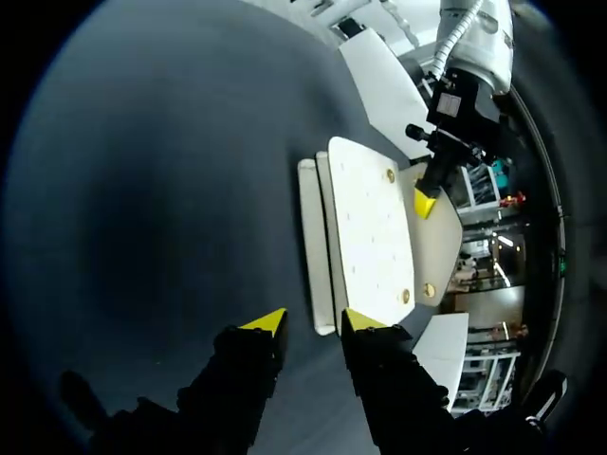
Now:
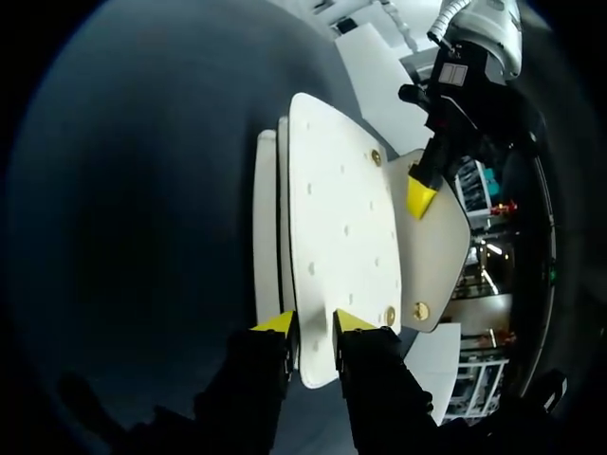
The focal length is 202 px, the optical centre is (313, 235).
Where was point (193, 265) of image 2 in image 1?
[249, 264]
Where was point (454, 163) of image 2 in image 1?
[451, 173]
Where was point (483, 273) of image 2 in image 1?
[495, 266]
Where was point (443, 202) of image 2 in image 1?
[441, 207]
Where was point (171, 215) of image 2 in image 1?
[230, 227]
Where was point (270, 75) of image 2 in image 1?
[289, 97]
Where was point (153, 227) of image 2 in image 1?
[216, 236]
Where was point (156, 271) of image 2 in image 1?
[221, 270]
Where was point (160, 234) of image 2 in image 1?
[223, 242]
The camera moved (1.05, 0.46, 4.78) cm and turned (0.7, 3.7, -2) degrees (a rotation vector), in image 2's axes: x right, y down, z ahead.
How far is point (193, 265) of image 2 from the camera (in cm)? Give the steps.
In image 1: (249, 264)
Lens distortion: too large to triangulate
Estimated depth ≈ 10.9 cm
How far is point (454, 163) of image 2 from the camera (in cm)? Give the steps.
In image 1: (451, 173)
Lens distortion: too large to triangulate
Estimated depth ≈ 14.7 cm
